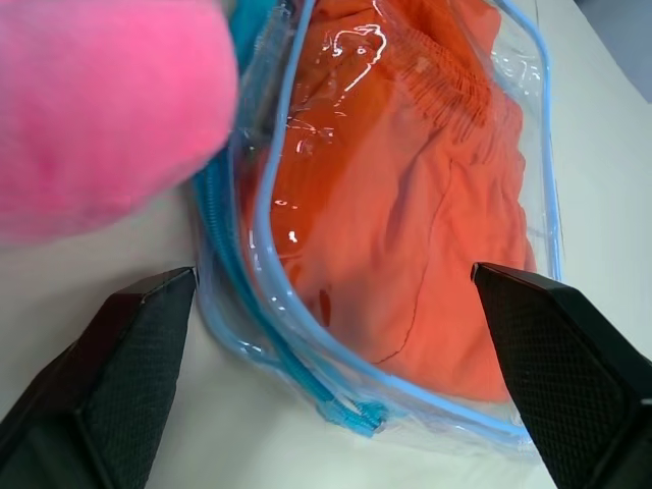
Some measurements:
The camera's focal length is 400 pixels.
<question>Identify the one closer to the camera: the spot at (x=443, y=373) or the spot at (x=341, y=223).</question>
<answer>The spot at (x=341, y=223) is nearer the lens.</answer>
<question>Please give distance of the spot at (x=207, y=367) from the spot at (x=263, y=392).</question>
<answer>Somewhere around 2.1 cm.</answer>
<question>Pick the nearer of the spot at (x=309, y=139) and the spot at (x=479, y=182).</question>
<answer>The spot at (x=309, y=139), I think.</answer>
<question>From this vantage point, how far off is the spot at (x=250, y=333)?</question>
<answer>12.0 cm from the camera.</answer>
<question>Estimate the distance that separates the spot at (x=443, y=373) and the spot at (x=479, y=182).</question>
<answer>That's roughly 8.6 cm.</answer>
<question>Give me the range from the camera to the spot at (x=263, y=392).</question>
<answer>It's roughly 12.6 cm from the lens.</answer>
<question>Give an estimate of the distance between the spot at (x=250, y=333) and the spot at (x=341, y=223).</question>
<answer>roughly 4.4 cm</answer>
